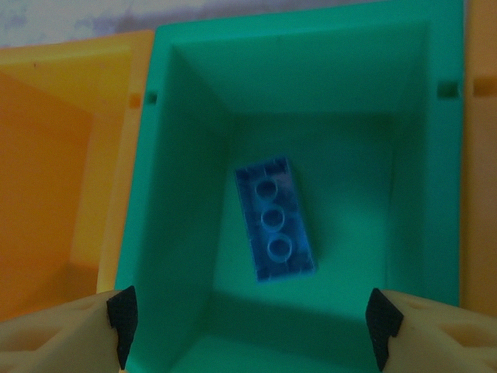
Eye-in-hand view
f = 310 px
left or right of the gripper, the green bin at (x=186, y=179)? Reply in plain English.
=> My answer: left.
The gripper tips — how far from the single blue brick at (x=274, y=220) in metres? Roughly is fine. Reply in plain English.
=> My estimate: 0.07 m.
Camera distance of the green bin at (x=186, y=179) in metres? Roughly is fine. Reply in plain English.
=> About 0.15 m.
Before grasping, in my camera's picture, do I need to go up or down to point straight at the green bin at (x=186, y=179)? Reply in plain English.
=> That's a move up.
